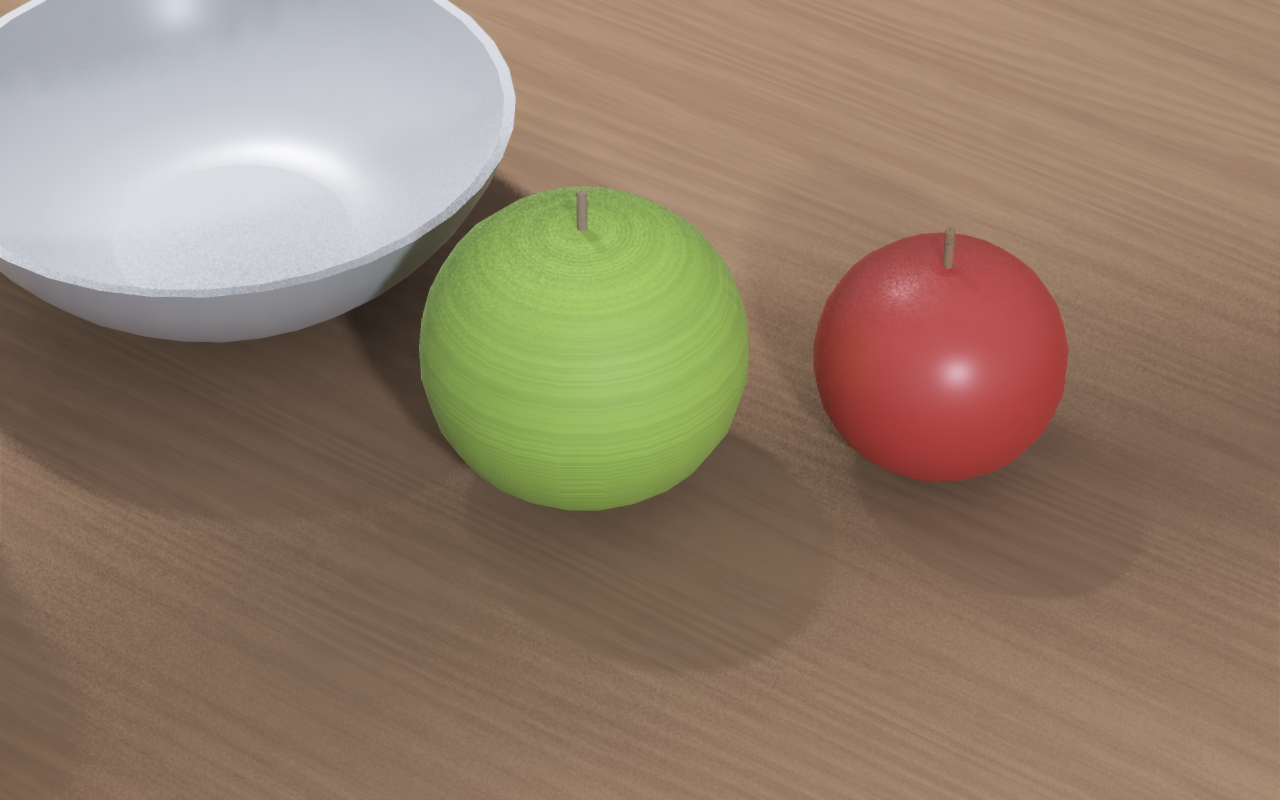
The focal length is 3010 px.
Q1. Estimate the distance from the camera to pixel [587, 700].
A1. approx. 68.2 cm

Q2. Depth check: which is nearer the camera, pixel [45, 723] or pixel [397, 234]?
A2. pixel [45, 723]

Q3. distance between the bowl at pixel [239, 155] and pixel [959, 219]?
A3. approx. 19.9 cm

Q4. What's the z-distance of the bowl at pixel [239, 155] from the camera?
A4. approx. 83.3 cm

Q5. Camera-to-pixel [67, 376] range?
A5. approx. 76.8 cm

Q6. i need the depth for pixel [959, 219]
A6. approx. 81.7 cm

Q7. Which one is farther, camera-wise: pixel [467, 223] or pixel [1031, 405]?
A7. pixel [467, 223]

